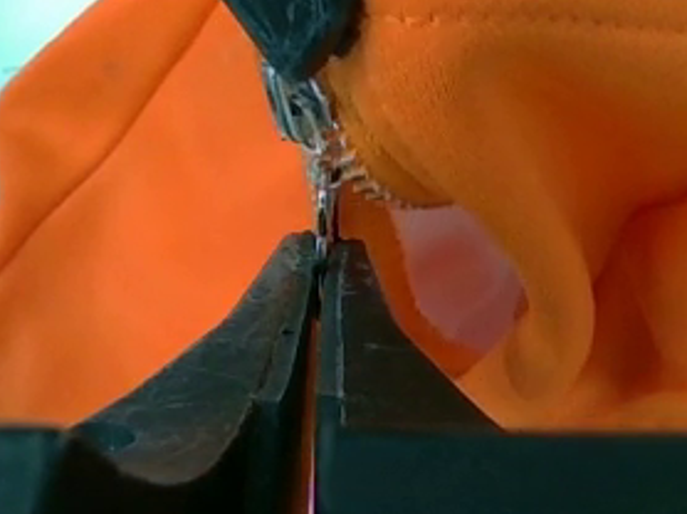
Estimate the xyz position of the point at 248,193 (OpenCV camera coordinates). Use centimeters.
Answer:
(-4.0, -2.7, 41.0)

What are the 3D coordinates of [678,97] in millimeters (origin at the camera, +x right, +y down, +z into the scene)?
(39, -19, 112)

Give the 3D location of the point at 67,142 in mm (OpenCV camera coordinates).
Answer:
(-128, -54, 450)

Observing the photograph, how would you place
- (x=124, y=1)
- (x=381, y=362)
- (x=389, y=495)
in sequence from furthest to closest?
(x=124, y=1) > (x=381, y=362) > (x=389, y=495)

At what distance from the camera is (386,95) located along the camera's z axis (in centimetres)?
10.7

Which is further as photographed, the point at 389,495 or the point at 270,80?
the point at 270,80

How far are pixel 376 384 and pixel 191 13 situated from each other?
36.8cm

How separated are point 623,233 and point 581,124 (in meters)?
0.030

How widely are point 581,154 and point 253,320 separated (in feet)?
0.154

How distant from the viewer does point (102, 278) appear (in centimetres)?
44.0

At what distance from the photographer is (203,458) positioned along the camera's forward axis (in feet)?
0.229

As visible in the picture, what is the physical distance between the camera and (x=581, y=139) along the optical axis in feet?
0.393

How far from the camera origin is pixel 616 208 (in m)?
0.135

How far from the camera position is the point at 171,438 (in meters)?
0.077

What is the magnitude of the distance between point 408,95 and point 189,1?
1.136ft

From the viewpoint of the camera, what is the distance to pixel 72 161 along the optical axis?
1.481 feet

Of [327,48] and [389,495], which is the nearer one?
[389,495]

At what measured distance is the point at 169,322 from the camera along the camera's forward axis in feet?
1.393

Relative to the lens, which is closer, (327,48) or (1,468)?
(1,468)

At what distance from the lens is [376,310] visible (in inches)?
4.39

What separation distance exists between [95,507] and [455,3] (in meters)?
0.074

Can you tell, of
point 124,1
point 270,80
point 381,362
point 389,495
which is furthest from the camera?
point 124,1

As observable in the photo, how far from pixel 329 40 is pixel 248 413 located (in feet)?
0.141
